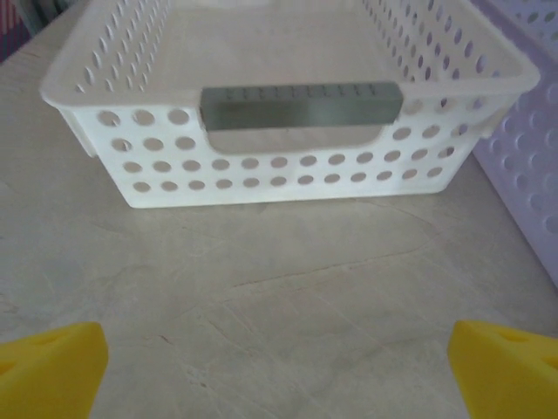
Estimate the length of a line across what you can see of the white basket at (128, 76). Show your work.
True size: about 19.4 cm
Opposite edges: (50, 103), (513, 103)
Size in pixels = 513 - 50 = 463 px
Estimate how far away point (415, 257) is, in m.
0.183
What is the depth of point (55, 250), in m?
0.185
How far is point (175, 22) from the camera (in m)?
0.331
